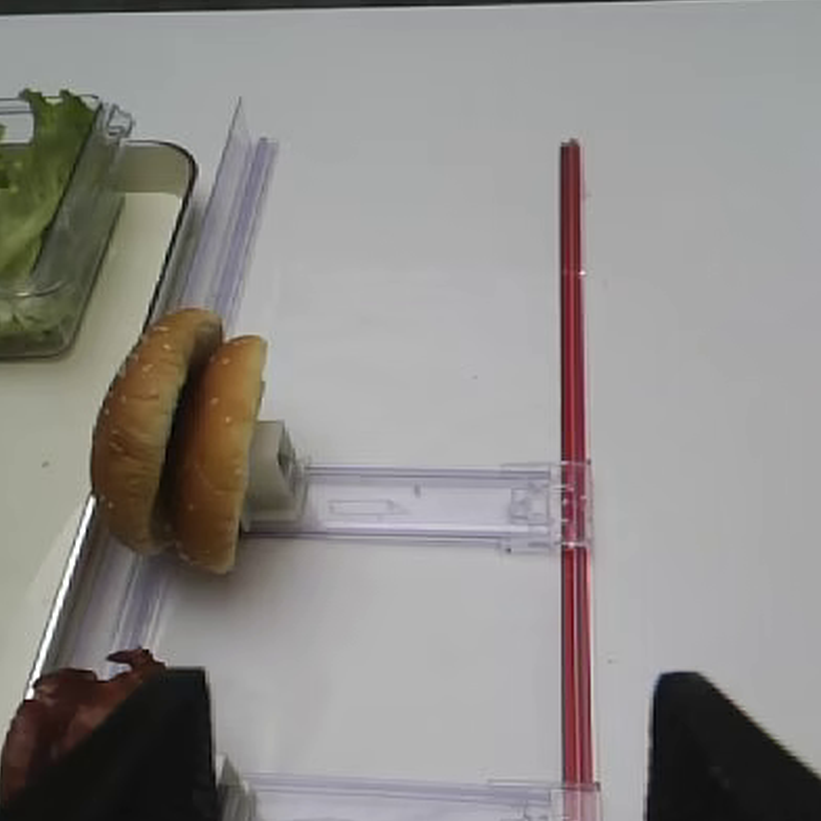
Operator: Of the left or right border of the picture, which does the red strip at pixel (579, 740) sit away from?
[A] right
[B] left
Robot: B
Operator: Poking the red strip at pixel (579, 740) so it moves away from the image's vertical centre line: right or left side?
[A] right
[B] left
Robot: B
